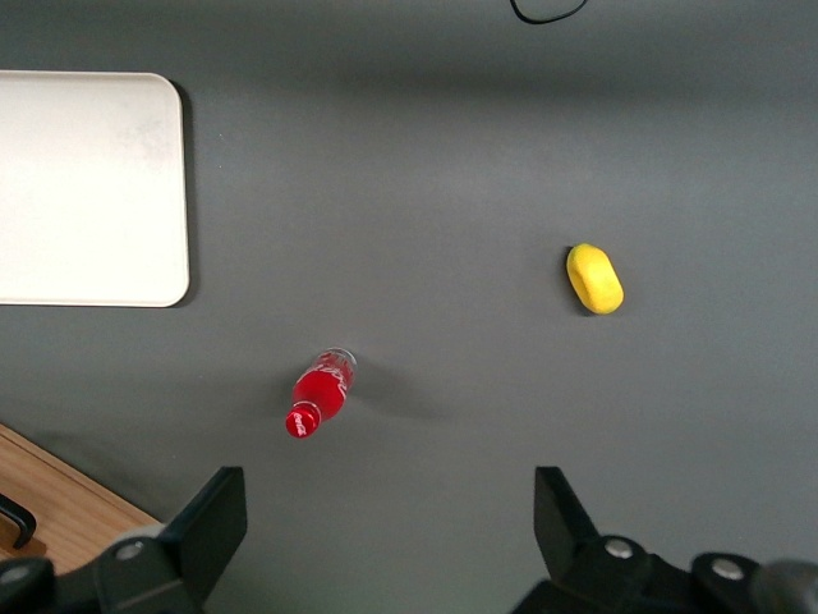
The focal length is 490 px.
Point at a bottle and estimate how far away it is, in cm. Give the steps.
Position in the image: (320, 393)
Opposite edges: (297, 382), (341, 404)
Apparent span = √((341 − 297)² + (404 − 382)²) = 49 px
Real span ≈ 5.0 cm
Depth = focal length × real span / apparent span = 490 × 5.0 / 49 = 50.0 cm
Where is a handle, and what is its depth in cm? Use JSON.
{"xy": [21, 517], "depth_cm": 50.0}
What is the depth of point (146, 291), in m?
0.599
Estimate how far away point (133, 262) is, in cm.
59.5
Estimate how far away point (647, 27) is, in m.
0.558
